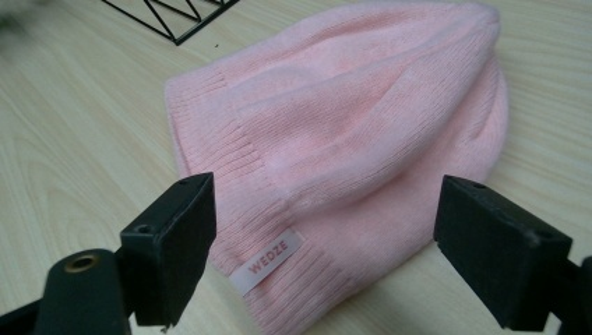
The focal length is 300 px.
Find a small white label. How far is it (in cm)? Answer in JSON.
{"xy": [247, 275], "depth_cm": 13.2}
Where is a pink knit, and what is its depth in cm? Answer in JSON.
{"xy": [330, 120], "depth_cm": 17.1}
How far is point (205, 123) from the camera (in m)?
0.189
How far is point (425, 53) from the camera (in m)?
0.164
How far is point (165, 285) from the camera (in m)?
0.065
